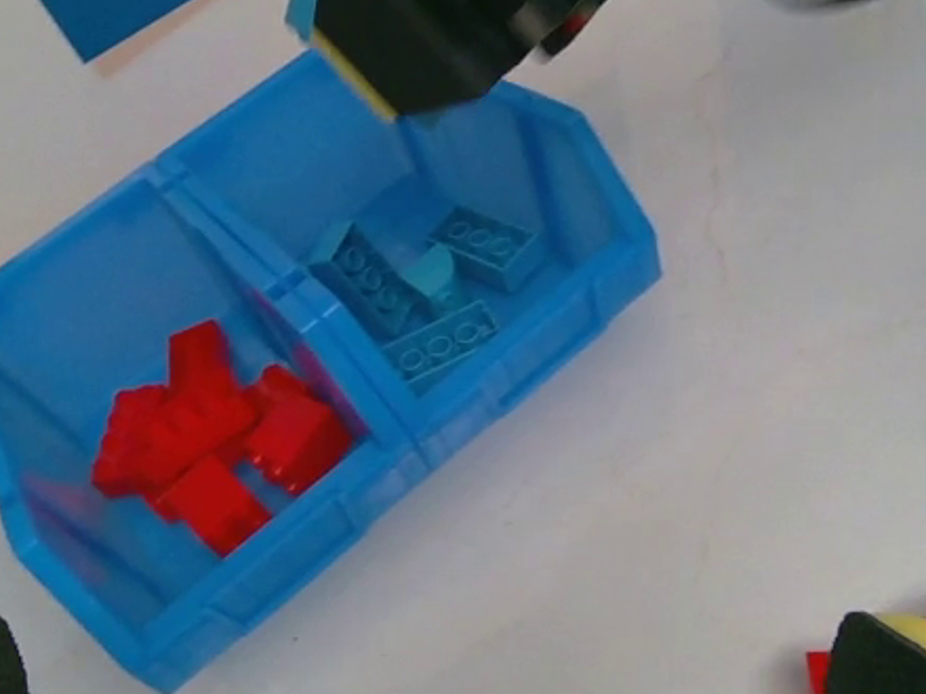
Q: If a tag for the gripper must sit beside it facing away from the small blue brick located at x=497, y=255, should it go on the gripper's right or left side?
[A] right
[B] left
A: [B]
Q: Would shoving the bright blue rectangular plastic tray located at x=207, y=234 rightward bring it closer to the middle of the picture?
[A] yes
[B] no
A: [A]
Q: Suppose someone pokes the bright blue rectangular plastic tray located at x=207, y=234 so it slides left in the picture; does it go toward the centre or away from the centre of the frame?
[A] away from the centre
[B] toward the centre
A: [A]
